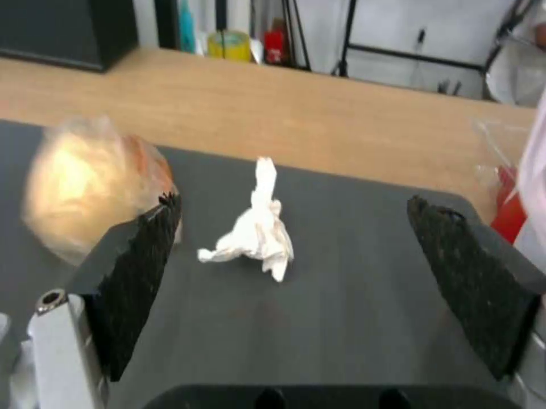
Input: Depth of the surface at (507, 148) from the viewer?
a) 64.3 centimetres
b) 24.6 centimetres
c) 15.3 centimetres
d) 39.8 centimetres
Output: d
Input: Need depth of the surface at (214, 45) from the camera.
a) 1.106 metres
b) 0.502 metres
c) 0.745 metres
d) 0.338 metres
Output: c
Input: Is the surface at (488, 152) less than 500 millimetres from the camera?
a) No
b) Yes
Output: b
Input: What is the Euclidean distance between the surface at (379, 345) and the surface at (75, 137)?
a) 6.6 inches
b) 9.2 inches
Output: b
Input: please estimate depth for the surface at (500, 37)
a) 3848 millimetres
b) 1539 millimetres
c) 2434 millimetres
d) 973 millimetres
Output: b
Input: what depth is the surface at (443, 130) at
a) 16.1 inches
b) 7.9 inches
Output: a
